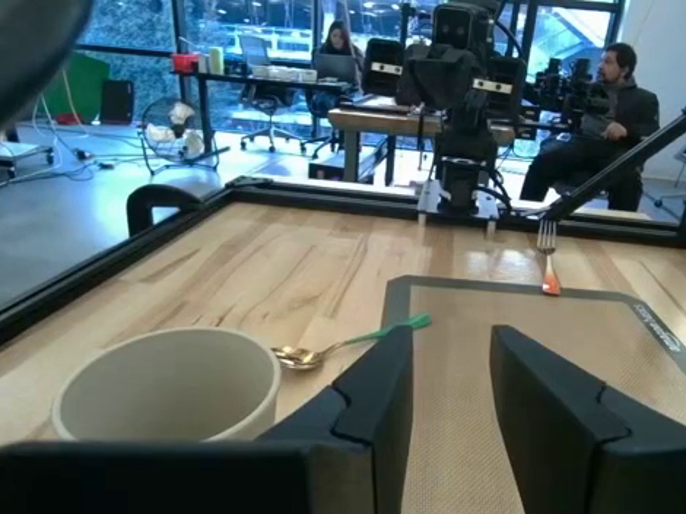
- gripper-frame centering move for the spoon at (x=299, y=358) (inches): 4.1 to the left, then 5.9 down
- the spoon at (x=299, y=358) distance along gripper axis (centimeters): 24.7
